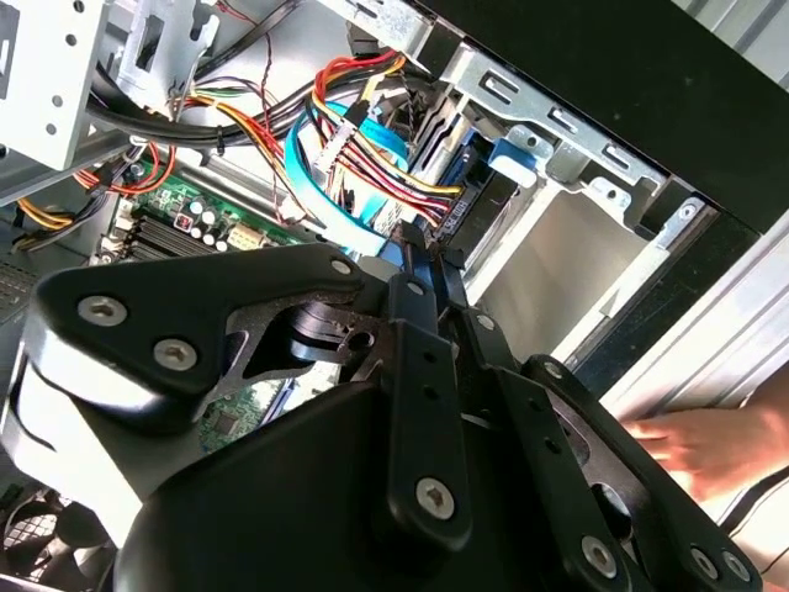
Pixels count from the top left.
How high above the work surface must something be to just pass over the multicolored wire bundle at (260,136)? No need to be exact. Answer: about 75 millimetres
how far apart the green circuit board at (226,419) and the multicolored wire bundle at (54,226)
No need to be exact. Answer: about 205 millimetres
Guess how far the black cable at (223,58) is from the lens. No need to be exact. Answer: about 294 millimetres
